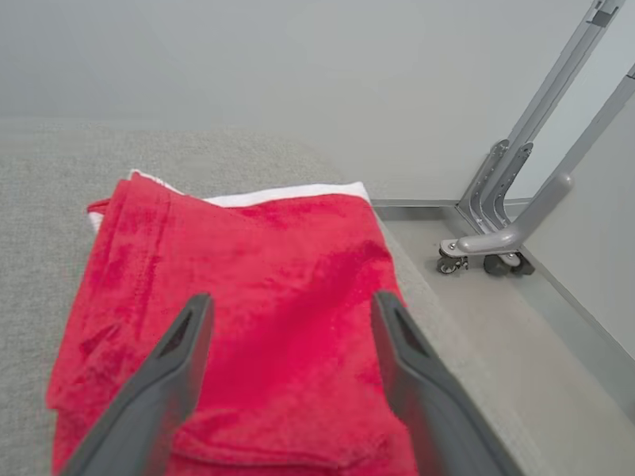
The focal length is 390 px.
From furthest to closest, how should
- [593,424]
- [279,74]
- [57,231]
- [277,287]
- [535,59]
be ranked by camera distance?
[535,59]
[593,424]
[279,74]
[57,231]
[277,287]

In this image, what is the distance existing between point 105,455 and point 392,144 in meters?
0.77

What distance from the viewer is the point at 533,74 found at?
765 millimetres

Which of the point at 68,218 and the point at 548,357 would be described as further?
the point at 548,357

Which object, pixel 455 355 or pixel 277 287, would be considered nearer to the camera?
pixel 277 287

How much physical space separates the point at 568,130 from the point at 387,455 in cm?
93.2

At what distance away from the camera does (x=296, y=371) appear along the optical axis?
0.434ft

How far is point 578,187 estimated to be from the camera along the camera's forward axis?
29.41 inches

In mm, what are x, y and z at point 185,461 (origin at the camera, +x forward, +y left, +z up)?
(109, 39, -67)

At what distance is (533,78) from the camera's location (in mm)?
774

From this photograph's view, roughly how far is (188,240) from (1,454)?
0.315 feet

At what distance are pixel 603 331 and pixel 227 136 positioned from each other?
750 mm

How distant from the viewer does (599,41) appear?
2.370ft

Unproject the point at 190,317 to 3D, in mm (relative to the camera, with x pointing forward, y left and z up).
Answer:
(88, 30, -19)

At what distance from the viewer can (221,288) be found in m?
0.14

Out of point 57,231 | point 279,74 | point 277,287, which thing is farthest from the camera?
point 279,74

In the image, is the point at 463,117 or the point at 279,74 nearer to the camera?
the point at 279,74

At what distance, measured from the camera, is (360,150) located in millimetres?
762

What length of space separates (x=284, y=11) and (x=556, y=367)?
0.77m

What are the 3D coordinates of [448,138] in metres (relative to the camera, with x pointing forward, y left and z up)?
(0.814, -0.255, 0.196)

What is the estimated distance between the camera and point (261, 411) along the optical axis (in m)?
0.12

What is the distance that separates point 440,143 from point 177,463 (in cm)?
80.2

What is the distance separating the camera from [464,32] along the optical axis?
2.168ft
